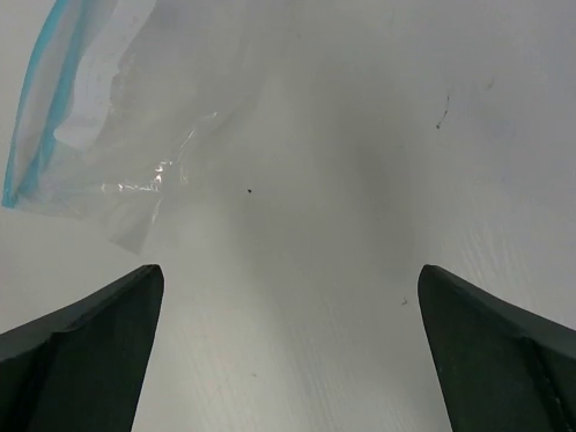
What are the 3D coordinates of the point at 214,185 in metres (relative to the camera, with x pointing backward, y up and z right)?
(-0.330, 0.022, -0.053)

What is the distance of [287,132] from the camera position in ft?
1.057

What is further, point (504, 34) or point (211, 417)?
point (211, 417)

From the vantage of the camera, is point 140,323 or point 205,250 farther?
point 205,250

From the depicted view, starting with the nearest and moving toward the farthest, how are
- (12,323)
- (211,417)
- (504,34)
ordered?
(504,34) → (211,417) → (12,323)

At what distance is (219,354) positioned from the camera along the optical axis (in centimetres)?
32.9

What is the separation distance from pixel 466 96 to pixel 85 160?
0.281 metres

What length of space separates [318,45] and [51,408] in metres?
0.290

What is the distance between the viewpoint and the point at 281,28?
1.060 ft

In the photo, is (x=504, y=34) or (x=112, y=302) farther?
(x=504, y=34)

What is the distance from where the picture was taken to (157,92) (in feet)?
1.106

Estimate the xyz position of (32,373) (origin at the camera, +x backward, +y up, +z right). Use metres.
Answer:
(-0.077, -0.027, -0.044)

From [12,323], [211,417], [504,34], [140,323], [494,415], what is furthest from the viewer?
[12,323]

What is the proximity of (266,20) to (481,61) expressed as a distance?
15.2 cm

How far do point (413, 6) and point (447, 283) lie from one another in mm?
250

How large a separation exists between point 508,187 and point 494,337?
0.769ft

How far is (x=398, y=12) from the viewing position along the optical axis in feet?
1.020

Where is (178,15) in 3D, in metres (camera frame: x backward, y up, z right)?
(-0.335, 0.148, -0.081)

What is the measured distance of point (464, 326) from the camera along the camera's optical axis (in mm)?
111

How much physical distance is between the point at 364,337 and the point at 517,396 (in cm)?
23.4

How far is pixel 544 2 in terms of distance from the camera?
297 mm

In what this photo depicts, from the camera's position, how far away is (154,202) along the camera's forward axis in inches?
13.28

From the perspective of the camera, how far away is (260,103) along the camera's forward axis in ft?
1.067
